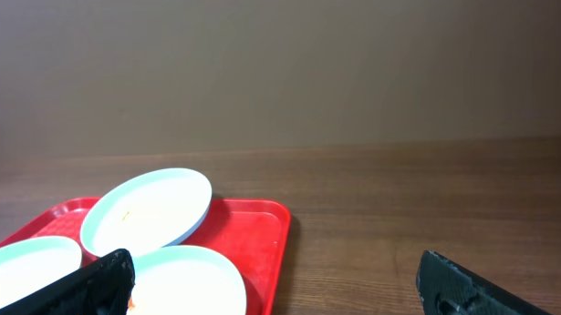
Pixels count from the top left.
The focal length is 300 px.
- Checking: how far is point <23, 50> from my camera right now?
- 60.6 centimetres
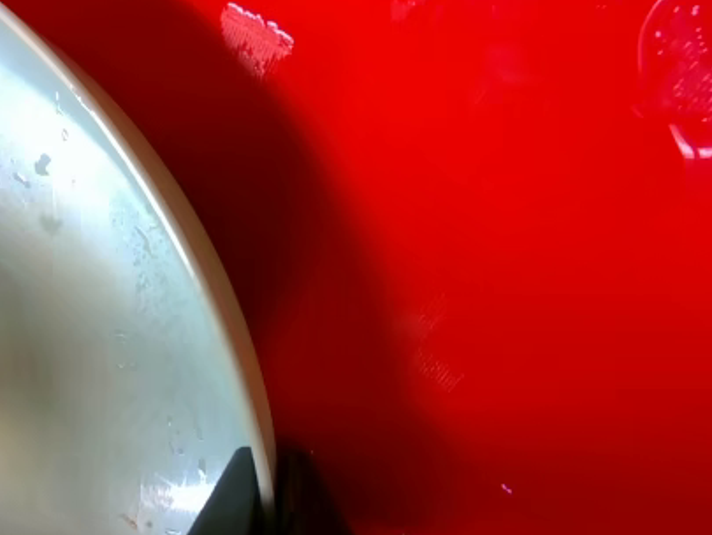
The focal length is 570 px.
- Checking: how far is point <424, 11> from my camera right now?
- 7.8 centimetres
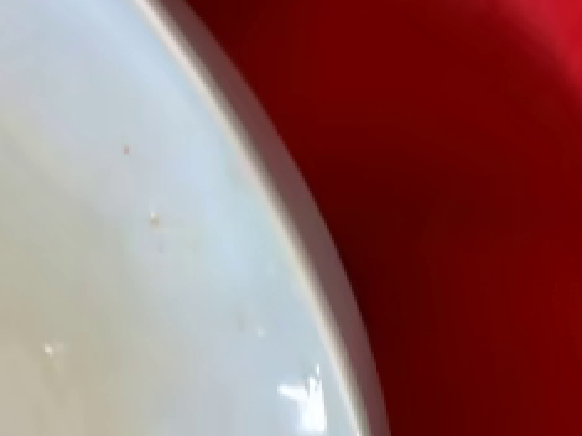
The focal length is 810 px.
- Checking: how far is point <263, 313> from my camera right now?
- 10.3 centimetres
